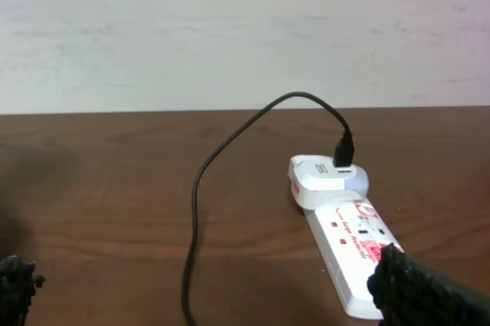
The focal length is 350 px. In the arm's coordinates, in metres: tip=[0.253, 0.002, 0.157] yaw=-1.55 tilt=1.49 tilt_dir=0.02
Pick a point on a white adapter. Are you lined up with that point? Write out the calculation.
White adapter: pixel (352, 234)
Spot straight below the gripper: below the image
Offset right in the image ≈ 0.130 m
Offset up in the image ≈ 0.166 m
Image right, in the arm's axes = (cos(yaw), sin(yaw)) = (cos(-1.55), sin(-1.55)) = (0.021, -1.000)
Image up, in the arm's axes = (-sin(yaw), cos(yaw)) = (1.000, 0.021)
Move = offset right × image right + offset up × image up = 0.130 × (0.021, -1.000) + 0.166 × (1.000, 0.021) = (0.169, -0.127) m
Target = tip + move = (0.253, 0.002) + (0.169, -0.127) = (0.422, -0.125) m
Length of the move = √(0.169² + (-0.127)²) = 0.211 m
Lined up (within 0.02 m)? 0.211 ≥ 0.02, so no
